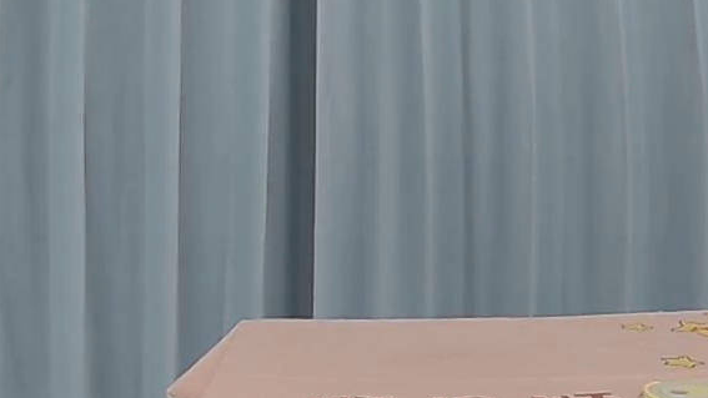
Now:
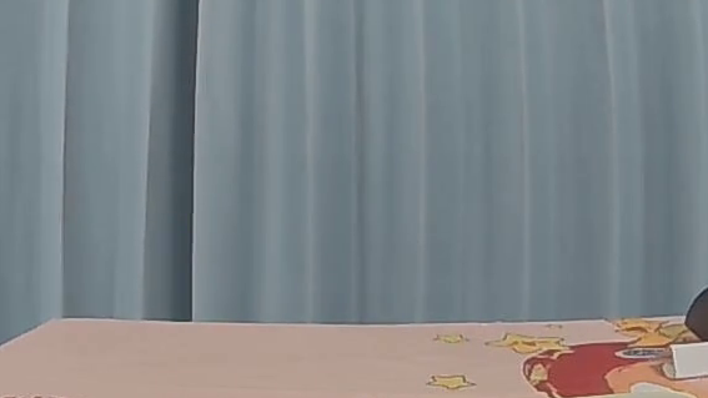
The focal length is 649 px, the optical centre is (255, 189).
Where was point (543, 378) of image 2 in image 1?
out of view
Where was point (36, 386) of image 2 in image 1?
[318, 388]
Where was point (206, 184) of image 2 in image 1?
[326, 184]
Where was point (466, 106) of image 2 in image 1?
[570, 109]
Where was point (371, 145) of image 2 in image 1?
[482, 146]
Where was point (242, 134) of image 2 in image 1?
[359, 134]
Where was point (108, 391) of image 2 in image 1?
[395, 387]
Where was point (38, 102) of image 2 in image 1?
[147, 102]
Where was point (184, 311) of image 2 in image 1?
[299, 310]
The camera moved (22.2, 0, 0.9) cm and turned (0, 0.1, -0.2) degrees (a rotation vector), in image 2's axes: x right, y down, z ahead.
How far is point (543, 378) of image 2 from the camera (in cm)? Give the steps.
In image 1: out of view, so can't triangulate
Estimated depth ≈ 50.0 cm
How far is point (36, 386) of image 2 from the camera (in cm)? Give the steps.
In image 1: (318, 388)
Lens distortion: too large to triangulate
Estimated depth ≈ 48.8 cm
